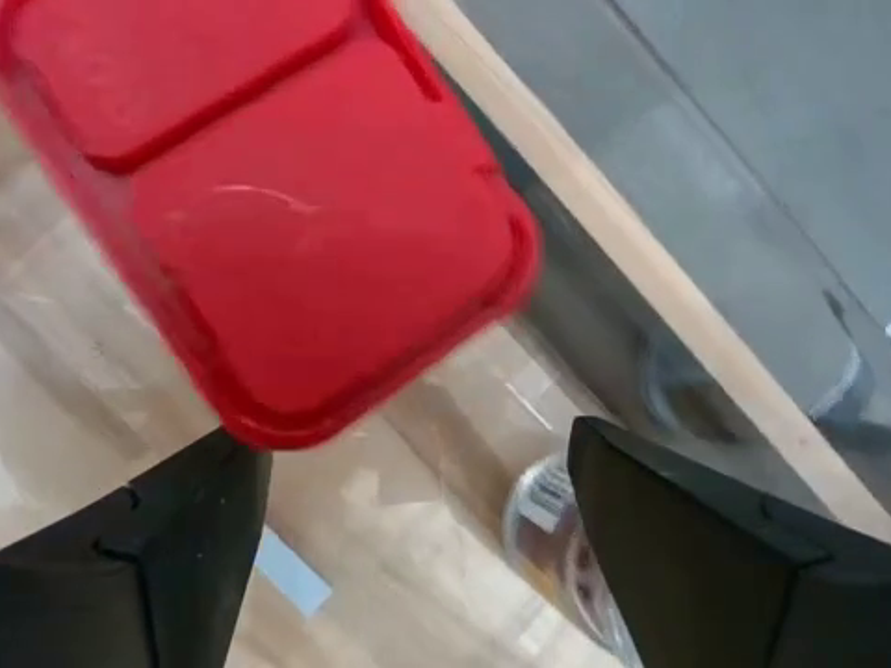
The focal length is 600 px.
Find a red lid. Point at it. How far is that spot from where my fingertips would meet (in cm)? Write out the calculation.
Where the fingertips would meet: at (427, 441), depth ~ 10.9 cm
Red lid: at (266, 221), depth ~ 7.1 cm
Forward = object depth - fingertip depth = 7.1 - 10.9 = -3.8 cm
Right of the fingertips ~ -2.3 cm
Down from the fingertips ~ -3.2 cm
Total distance = sqrt(forward**2 + right**2 + down**2) = sqrt((-3.8)**2 + (-2.3)**2 + (-3.2)**2) = 5.5 cm
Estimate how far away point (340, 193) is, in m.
0.073
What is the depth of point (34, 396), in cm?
14.6
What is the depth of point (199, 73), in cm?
7.0
